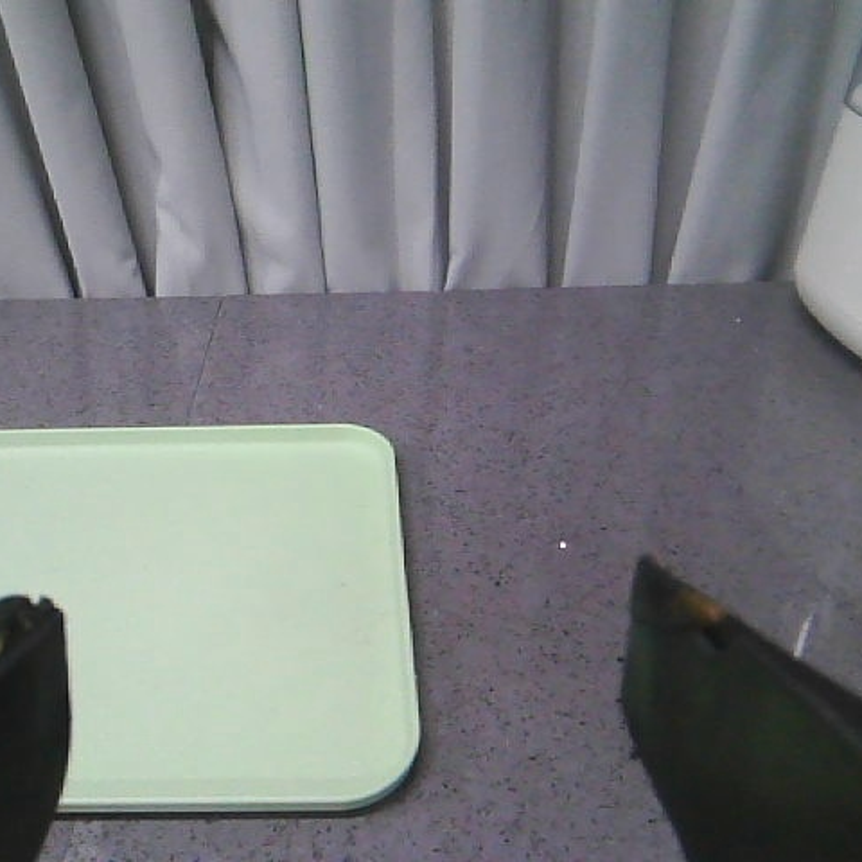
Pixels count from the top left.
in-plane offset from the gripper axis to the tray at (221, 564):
6 cm left; 17 cm down.
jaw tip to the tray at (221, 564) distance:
36 cm.
